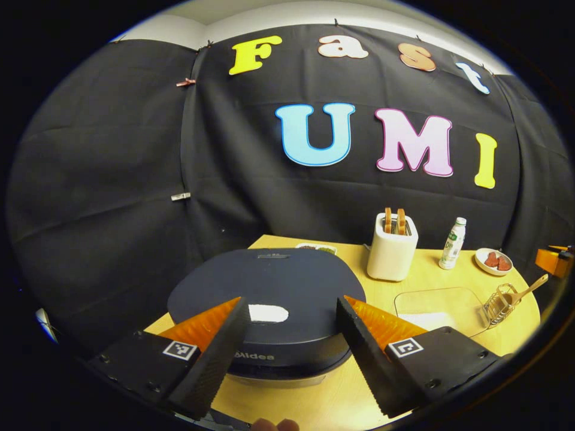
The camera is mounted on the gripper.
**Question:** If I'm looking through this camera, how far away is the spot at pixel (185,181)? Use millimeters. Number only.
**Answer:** 862

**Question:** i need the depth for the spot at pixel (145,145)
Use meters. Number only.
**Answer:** 0.615

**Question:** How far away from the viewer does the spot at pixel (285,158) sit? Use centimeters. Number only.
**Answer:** 75.8

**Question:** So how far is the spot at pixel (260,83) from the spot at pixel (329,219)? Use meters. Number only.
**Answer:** 0.777

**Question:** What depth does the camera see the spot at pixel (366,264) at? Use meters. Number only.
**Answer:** 0.587

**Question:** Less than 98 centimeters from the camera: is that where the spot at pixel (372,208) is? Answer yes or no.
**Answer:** yes

